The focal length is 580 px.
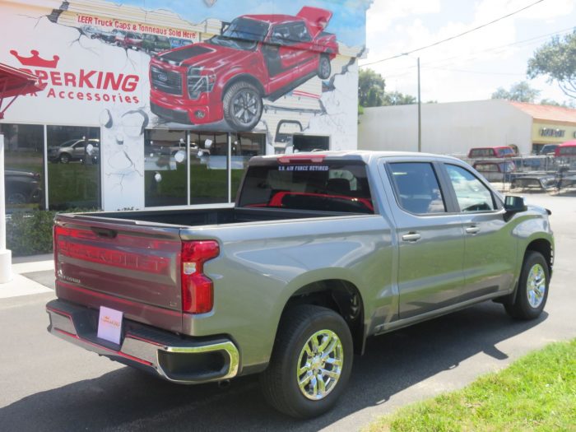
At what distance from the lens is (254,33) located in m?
15.0

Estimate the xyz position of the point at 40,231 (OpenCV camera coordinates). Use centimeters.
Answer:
(-458, 29, 1075)

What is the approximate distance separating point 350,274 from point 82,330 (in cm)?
190

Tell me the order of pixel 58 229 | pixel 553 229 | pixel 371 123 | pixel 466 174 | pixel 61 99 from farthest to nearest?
1. pixel 371 123
2. pixel 553 229
3. pixel 61 99
4. pixel 466 174
5. pixel 58 229

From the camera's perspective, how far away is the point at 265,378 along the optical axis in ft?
12.6

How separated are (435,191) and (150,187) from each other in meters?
9.46

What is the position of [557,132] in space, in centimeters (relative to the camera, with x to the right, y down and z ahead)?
(2062, -642, 4441)

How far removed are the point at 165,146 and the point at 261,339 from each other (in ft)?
35.5

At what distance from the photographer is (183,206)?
14.2 metres

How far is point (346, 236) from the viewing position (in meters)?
4.20

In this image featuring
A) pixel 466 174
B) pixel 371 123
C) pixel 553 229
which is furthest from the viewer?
pixel 371 123

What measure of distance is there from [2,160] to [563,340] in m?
7.85

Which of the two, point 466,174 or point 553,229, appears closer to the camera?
point 466,174

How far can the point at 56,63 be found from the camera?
11.7 metres

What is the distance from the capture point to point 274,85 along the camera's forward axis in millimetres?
15602

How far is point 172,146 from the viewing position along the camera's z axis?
1393cm

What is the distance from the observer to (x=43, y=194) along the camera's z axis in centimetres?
1186

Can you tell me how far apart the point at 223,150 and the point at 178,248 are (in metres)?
11.9

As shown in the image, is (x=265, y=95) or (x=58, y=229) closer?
(x=58, y=229)

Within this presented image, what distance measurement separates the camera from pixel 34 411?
4172mm

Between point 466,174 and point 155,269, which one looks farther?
point 466,174

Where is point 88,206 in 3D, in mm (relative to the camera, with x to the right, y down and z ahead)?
(-4295, -213, 12492)

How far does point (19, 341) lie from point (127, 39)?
341 inches
